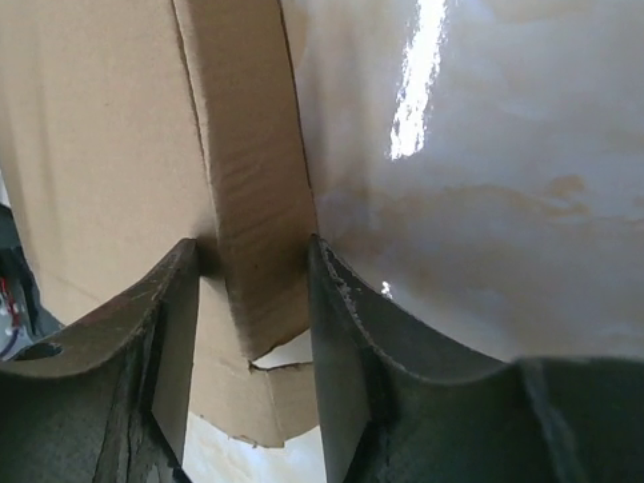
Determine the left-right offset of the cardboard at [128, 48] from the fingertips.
3.6cm left.
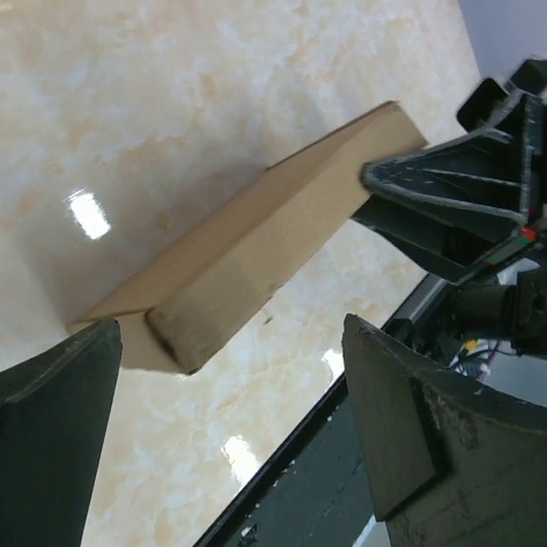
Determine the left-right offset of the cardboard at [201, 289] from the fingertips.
1.1cm left.
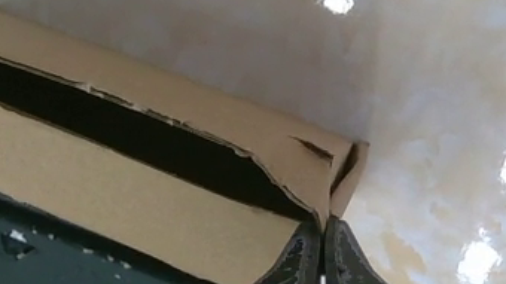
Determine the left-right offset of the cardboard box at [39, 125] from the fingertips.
7.5cm left.
